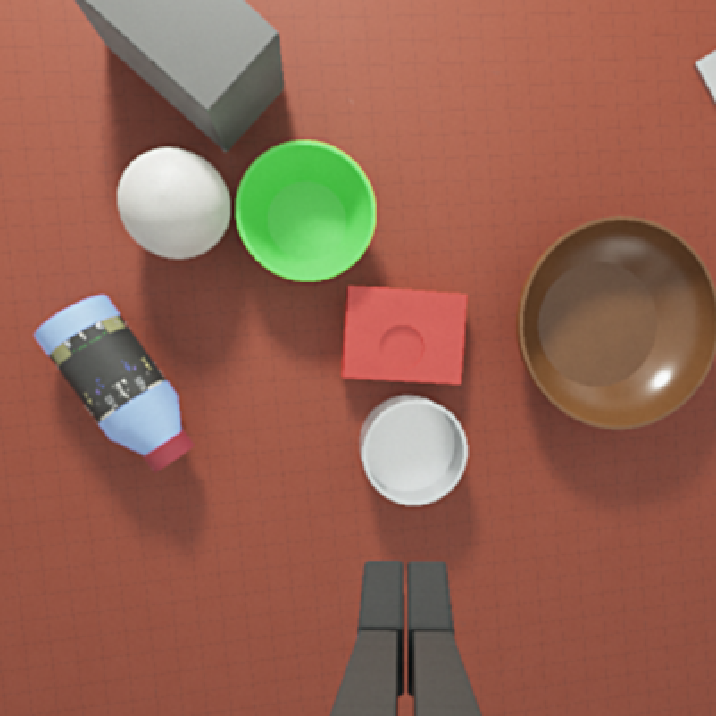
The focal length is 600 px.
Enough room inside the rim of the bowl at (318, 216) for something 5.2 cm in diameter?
Yes
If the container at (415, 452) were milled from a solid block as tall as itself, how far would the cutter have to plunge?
2.8 cm
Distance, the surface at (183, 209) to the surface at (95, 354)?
10.2 cm
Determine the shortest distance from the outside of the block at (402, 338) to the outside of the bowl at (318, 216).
1.5 cm
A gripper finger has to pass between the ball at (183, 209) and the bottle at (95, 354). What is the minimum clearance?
4.0 cm
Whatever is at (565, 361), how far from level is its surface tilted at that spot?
1°
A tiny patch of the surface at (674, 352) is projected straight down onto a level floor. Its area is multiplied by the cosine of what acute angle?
41°
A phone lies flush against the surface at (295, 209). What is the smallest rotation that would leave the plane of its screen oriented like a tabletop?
0°
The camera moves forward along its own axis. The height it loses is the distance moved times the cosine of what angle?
5°
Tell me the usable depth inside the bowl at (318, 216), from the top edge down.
3.2 cm
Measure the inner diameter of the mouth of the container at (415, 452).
6.7 cm
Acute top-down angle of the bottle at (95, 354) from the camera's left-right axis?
56°
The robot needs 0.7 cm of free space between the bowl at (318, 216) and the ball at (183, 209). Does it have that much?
No
